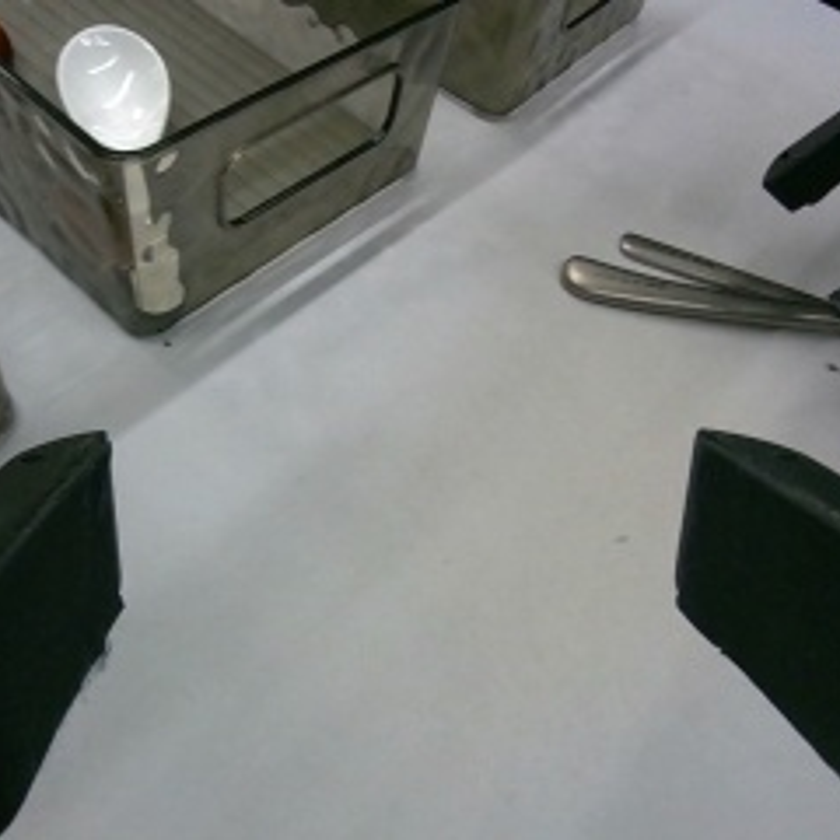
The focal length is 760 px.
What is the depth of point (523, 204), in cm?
32.1
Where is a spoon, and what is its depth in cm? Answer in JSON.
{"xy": [110, 64], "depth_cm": 29.9}
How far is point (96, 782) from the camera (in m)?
0.185
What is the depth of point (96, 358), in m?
0.251
